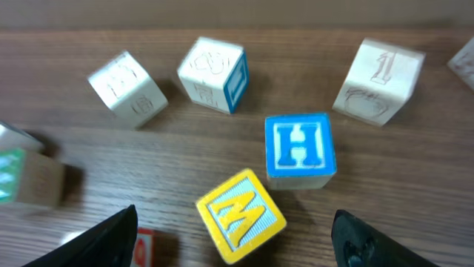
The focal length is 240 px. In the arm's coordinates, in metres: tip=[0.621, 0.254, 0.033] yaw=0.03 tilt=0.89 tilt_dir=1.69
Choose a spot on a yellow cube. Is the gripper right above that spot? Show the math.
Yellow cube: at (244, 219)
Going straight down, the gripper lands at: (237, 224)
Gap right in the picture ~ 0.003 m
Gap up in the picture ~ 0.003 m
Picture right, in the arm's axes = (cos(yaw), sin(yaw)) = (cos(0.03), sin(0.03)) = (1.000, 0.030)
Picture up, in the arm's axes = (-sin(yaw), cos(yaw)) = (-0.030, 1.000)
Move = gap right * picture right + gap up * picture up = 0.003 * (1.000, 0.030) + 0.003 * (-0.030, 1.000) = (0.003, 0.003) m
Target = tip + move = (0.621, 0.254) + (0.003, 0.003) = (0.624, 0.257) m
Distance to move = sqrt(0.003**2 + 0.003**2) = 0.004 m
Lined up (within 0.02 m)? 0.004 < 0.02, so yes
